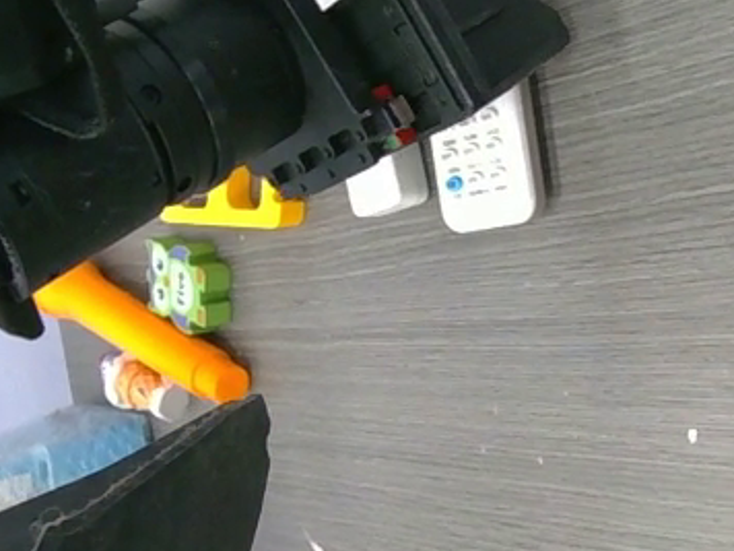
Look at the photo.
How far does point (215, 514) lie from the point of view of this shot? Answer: Point (215, 514) sits about 13.0 cm away.
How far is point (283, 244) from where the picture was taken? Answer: Its depth is about 51.4 cm.
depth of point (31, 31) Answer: Roughly 22.1 cm.
